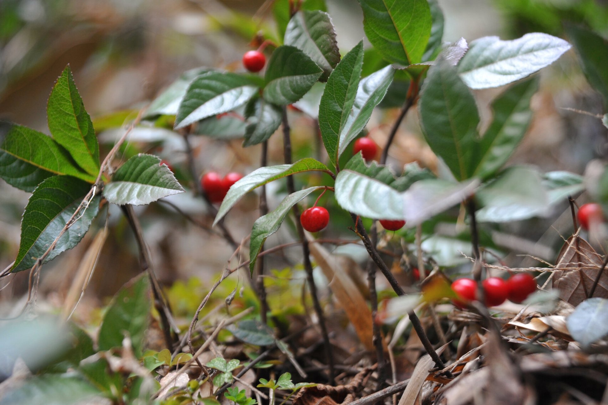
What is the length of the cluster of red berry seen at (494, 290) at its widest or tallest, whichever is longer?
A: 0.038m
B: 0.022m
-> B
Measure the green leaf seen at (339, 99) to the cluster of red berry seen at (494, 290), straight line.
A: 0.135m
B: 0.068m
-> B
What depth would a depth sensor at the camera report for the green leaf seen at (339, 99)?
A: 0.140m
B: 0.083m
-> A
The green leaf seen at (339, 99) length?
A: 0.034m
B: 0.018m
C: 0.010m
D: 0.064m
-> A
